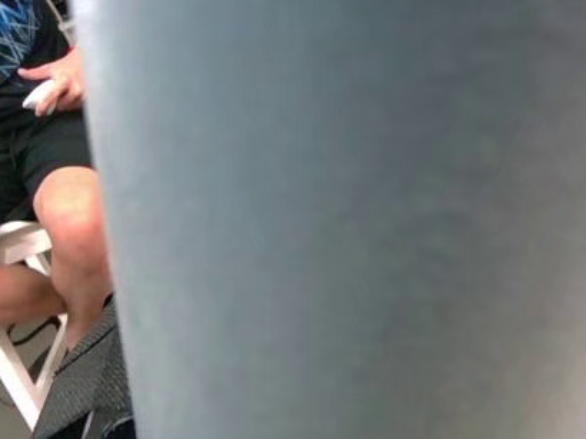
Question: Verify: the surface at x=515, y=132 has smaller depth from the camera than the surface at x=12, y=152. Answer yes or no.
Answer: yes

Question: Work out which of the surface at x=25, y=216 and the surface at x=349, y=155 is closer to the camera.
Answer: the surface at x=349, y=155

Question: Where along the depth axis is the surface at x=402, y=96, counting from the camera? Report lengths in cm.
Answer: 4.4 centimetres

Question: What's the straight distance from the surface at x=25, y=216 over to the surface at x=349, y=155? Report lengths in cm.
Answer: 111.4 centimetres

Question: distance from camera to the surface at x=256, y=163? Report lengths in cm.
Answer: 4.8 centimetres

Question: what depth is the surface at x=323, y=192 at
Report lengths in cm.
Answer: 4.8 centimetres

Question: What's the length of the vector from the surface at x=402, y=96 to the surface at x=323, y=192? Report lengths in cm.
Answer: 1.0 centimetres

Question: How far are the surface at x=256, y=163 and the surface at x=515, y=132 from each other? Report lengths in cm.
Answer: 2.0 centimetres

